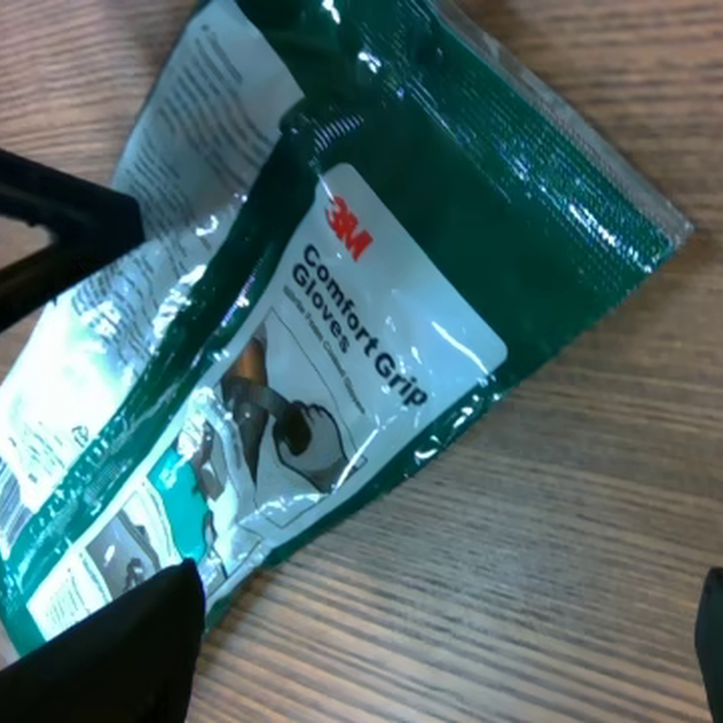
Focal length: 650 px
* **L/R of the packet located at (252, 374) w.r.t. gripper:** left
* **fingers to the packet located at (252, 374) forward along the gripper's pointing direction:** 9.2 cm
